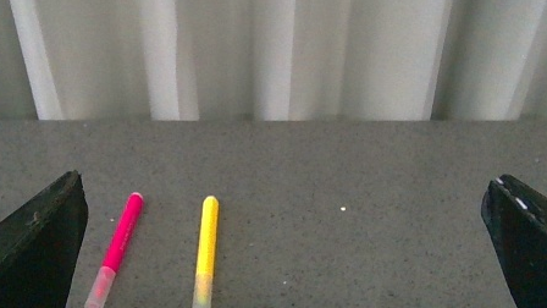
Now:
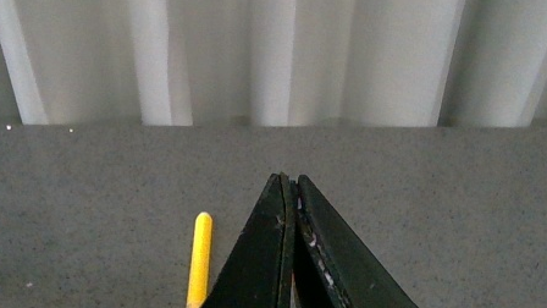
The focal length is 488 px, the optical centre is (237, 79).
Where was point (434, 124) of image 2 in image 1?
[427, 117]
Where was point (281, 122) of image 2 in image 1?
[282, 117]
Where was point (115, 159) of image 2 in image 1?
[127, 150]
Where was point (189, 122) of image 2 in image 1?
[196, 117]
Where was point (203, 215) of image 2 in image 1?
[210, 199]
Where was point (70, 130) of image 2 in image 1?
[84, 124]
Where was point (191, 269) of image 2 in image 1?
[199, 245]
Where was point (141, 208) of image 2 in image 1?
[151, 193]
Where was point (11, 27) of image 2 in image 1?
[31, 27]
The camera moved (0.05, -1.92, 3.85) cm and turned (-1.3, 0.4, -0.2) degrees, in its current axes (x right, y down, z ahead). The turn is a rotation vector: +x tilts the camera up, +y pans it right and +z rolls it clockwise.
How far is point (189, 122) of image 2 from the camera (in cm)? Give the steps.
Match in image 1: (196, 117)
Lens distortion: small
Corrected for the turn = (196, 117) rotated by (1.3, -0.4, 0.2) degrees = (193, 106)
Parallax in y = 106 - 122 = -16 px
Pixels from centre = 106 - 79 = 27 px
Depth = (focal length * move down - pixels from centre * move ahead) / parallax = (488 * (-1.92) - 27 * 3.85) / (-16) = (-936.96 - 103.95) / (-16) = -1040.91 / (-16) = 65.1 cm
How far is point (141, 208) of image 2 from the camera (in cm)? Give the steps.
Match in image 1: (151, 193)
Lens distortion: small
Corrected for the turn = (151, 193) rotated by (1.3, -0.4, 0.2) degrees = (148, 181)
Parallax in y = 181 - 208 = -27 px
Pixels from centre = 181 - 79 = 102 px
Depth = (focal length * move down - pixels from centre * move ahead) / parallax = (488 * (-1.92) - 102 * 3.85) / (-27) = (-936.96 - 392.7) / (-27) = -1329.66 / (-27) = 49.2 cm
